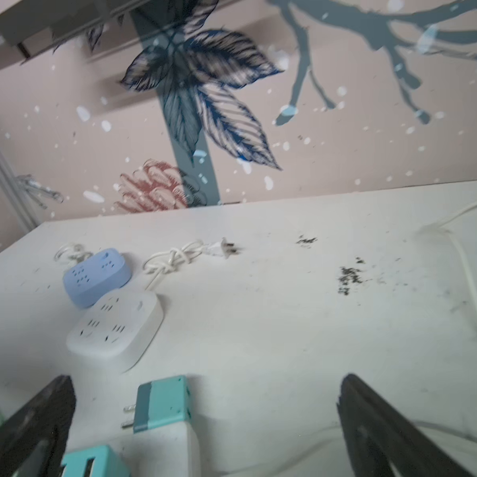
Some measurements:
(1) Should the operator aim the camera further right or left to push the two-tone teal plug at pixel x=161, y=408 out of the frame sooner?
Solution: right
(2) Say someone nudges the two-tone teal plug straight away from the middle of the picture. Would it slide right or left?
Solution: left
